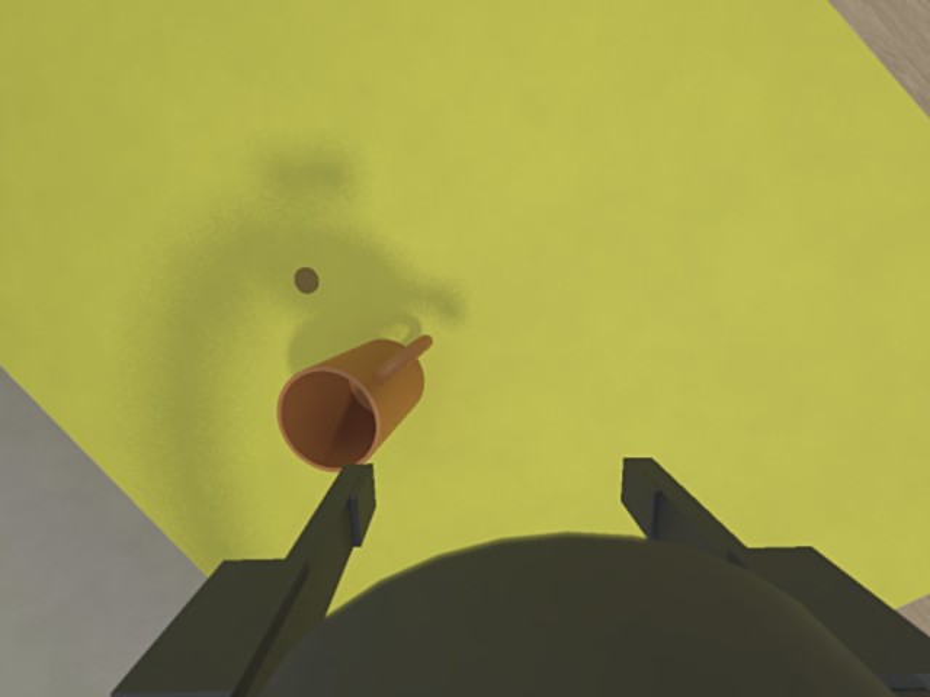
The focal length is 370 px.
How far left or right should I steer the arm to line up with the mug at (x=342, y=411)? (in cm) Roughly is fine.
11 left
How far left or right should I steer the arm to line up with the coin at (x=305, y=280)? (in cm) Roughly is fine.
15 left
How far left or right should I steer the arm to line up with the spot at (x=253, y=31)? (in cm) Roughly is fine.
17 left
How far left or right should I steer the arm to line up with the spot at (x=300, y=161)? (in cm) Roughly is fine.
14 left
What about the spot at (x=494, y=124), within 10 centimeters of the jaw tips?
nope
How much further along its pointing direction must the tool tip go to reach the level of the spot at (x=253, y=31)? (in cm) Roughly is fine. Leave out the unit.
22
